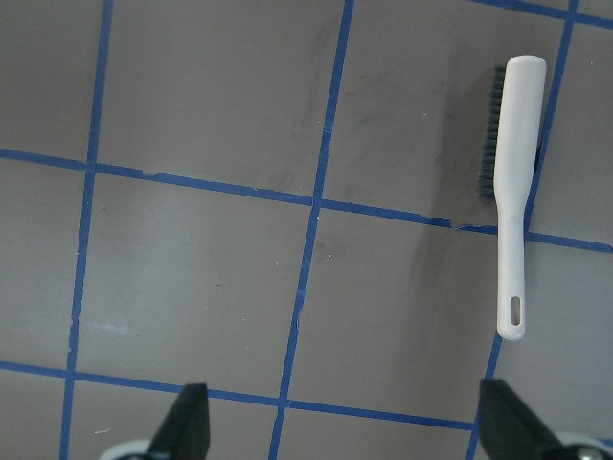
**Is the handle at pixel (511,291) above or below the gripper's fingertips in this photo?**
Above.

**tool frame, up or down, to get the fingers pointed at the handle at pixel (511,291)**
Down.

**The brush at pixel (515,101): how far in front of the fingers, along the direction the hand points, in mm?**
About 291 mm.

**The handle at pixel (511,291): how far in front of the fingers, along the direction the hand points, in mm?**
About 281 mm.

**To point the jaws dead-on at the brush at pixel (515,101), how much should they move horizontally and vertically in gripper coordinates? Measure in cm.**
18.7 cm to the right, 15.6 cm up.

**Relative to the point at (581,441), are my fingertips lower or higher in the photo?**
Higher.

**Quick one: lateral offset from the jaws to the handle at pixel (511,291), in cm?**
18.8 cm to the right.

